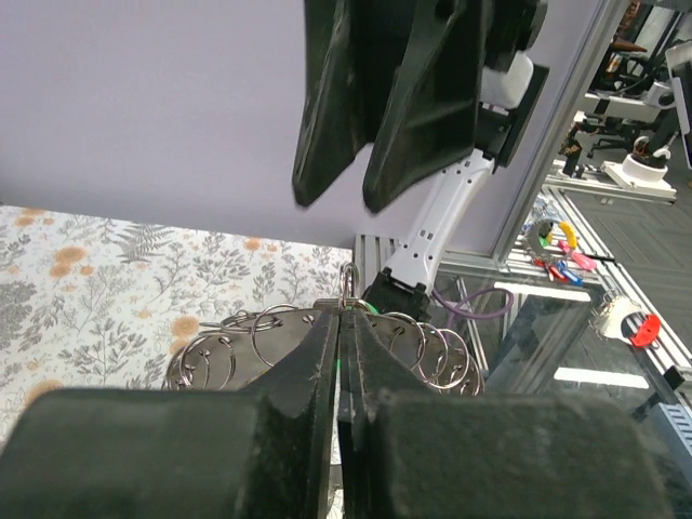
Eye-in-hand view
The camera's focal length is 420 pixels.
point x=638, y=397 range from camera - 25.1 inches
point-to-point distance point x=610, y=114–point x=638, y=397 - 20.5 inches
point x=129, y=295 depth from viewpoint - 25.4 inches
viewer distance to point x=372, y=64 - 7.8 inches
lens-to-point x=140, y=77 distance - 27.0 inches
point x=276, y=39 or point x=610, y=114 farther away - Point x=610, y=114
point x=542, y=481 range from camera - 1.1 inches
